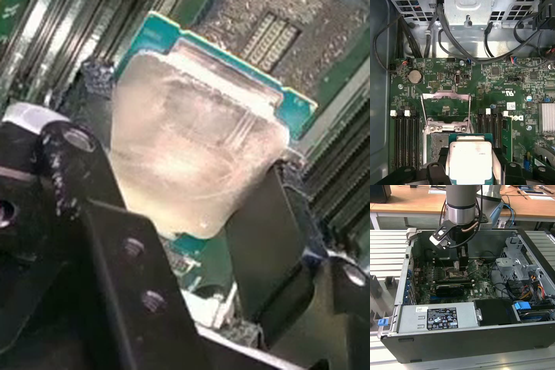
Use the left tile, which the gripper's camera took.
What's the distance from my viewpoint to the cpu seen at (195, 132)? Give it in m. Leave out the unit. 0.144
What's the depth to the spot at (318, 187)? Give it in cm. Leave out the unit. 25.0
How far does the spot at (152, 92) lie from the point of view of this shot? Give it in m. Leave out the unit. 0.139
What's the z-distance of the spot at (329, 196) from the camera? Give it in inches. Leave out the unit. 9.9
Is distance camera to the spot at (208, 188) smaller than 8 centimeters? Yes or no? No.
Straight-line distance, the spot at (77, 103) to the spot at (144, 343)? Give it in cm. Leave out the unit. 7.6
